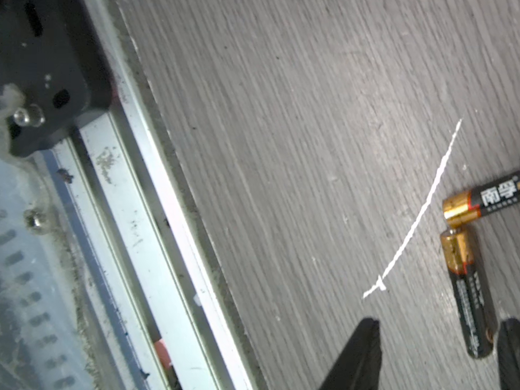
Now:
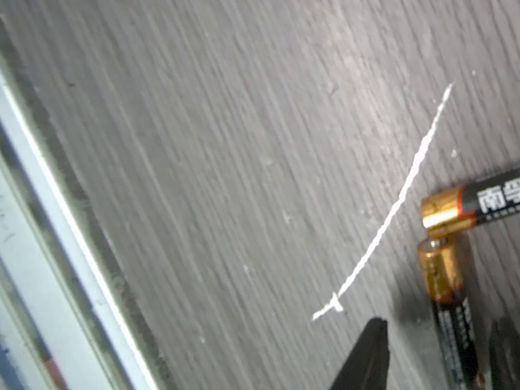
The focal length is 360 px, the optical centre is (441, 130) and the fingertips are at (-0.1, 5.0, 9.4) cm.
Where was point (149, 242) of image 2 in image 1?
[242, 242]
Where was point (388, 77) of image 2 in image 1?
[417, 115]
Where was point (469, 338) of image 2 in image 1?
[479, 301]
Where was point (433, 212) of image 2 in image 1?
[450, 208]
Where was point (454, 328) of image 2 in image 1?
[467, 293]
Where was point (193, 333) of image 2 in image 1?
[271, 313]
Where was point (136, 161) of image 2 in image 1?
[237, 181]
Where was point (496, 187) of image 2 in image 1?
[493, 187]
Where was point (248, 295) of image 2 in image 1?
[315, 280]
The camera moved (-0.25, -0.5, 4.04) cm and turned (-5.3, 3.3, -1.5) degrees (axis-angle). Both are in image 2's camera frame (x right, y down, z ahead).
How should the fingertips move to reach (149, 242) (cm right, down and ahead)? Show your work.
Match in image 1: (242, 242)
Lens distortion: small
Corrected for the turn = (242, 242) rotated by (5.3, -3.3, 1.5) degrees = (217, 204)
Disparity in x = 217 - 149 = 68 px
Pixels from centre = 217 - 441 = -224 px
Depth = (focal length * move right - pixels from centre * move ahead) / disparity = (360 * (-0.25) - (-224) * 4.04) / 68 = (-90 - (-904.96)) / 68 = 814.96 / 68 = 12.0 cm
Right of the camera ≈ -9.7 cm
Down from the camera ≈ 3.5 cm
From the fingertips = (right, down, depth) - fingertips = (-9.7, 3.5, 12.0) - (-0.1, 5.0, 9.4) = (-9.6, -1.5, 2.6) cm
Between the fingers? no
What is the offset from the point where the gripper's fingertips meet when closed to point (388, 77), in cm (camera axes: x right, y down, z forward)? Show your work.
Match in image 1: (417, 115)
Lens distortion: small
Corrected for the turn = (417, 115) rotated by (5.3, -3.3, 1.5) degrees = (397, 80)
Disparity in x = 397 - 388 = 9 px, too small to triangulate
Depth ≈ 9.3 cm
Right of the camera = (x - centre x) * depth / focal length = (388 - 441) * 9.3 / 360 = -1.4 cm
Down from the camera = (y - centre y) * depth / focal length = (77 - 130) * 9.3 / 360 = -1.4 cm
From the fingertips = (right, down, depth) - fingertips = (-1.4, -1.4, 9.3) - (-0.1, 5.0, 9.4) = (-1.3, -6.4, -0.1) cm
Between the fingers? no
